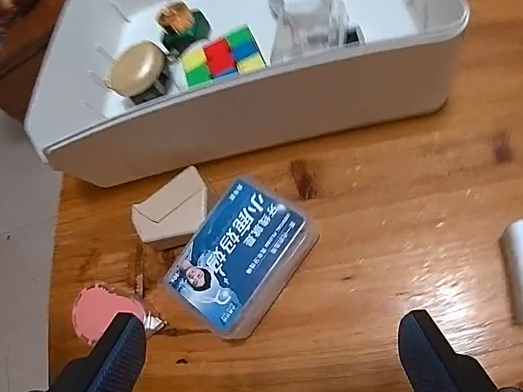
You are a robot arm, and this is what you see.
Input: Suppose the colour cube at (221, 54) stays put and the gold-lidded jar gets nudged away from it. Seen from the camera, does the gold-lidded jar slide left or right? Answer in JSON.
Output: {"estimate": "left"}
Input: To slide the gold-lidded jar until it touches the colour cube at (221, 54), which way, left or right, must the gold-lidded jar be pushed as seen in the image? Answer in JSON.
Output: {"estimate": "right"}
